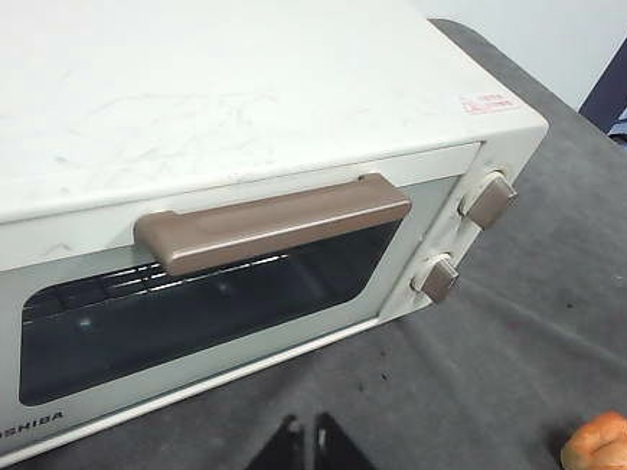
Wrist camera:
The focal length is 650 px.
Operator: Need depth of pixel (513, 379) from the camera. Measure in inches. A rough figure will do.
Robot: It's roughly 21 in from the lens.
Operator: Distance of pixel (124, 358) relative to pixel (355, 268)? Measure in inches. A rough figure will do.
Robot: roughly 6 in
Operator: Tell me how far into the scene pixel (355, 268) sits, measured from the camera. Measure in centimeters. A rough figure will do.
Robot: Pixel (355, 268) sits about 43 cm away.
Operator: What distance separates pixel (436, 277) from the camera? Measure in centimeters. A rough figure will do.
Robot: 47 cm.
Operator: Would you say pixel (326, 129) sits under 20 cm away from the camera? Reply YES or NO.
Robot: NO
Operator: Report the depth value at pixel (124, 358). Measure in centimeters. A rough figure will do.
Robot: That's 34 cm.
